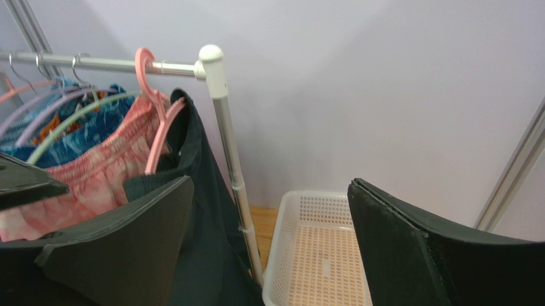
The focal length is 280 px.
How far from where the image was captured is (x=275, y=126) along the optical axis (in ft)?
2.352

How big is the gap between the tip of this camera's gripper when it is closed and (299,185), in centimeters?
67.7

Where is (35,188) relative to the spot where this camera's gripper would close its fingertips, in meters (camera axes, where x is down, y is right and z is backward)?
(0.016, -0.216, -0.102)

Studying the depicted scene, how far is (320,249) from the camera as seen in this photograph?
75.1 centimetres

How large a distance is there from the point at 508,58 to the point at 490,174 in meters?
0.283

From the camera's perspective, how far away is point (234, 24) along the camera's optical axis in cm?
59.0

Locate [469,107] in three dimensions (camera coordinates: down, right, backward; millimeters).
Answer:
(-95, 426, -577)

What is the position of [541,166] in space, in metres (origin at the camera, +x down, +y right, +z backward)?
(0.032, 0.586, -0.586)

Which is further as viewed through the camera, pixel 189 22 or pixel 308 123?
pixel 308 123

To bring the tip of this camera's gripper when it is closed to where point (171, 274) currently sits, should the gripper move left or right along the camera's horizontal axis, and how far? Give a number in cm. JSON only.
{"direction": "left", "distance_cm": 4.3}

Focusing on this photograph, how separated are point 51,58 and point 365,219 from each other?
57.3 centimetres

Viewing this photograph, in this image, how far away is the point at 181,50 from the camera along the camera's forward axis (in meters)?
0.653

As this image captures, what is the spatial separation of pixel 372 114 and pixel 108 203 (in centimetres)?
57.8

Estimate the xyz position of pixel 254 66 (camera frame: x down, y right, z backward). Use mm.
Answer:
(-198, -34, -635)

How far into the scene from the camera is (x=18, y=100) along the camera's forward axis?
0.568 meters

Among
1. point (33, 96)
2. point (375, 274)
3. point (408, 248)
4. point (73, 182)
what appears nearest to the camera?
point (408, 248)

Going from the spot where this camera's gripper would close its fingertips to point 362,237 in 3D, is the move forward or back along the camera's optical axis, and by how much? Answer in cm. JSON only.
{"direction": "back", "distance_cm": 2.4}

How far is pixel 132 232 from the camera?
0.289 ft

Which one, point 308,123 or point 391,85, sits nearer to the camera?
point 391,85

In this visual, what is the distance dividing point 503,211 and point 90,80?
1.083 m

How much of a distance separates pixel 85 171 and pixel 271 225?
20.91 inches

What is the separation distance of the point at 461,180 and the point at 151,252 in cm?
78.5

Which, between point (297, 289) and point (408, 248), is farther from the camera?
point (297, 289)

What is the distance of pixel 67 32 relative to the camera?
2.282 ft

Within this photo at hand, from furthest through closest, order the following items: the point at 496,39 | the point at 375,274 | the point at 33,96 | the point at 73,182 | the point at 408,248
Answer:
1. the point at 33,96
2. the point at 496,39
3. the point at 73,182
4. the point at 375,274
5. the point at 408,248

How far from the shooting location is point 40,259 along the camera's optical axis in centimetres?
5.4

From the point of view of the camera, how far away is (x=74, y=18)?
0.668m
